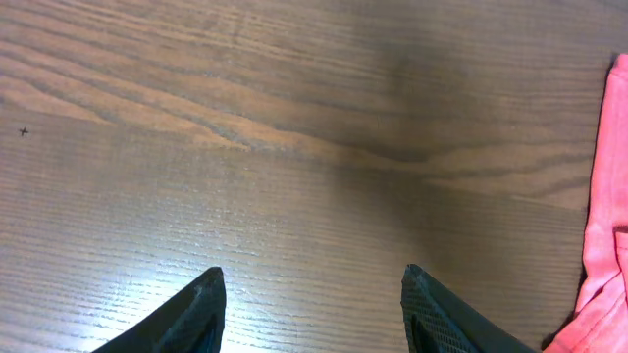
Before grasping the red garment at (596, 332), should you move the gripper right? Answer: Yes
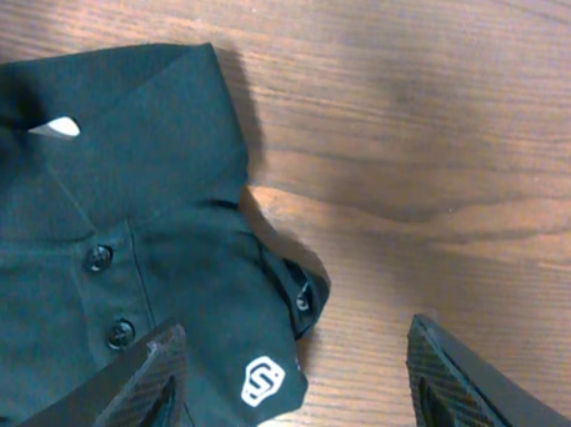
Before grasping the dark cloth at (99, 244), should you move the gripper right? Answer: No
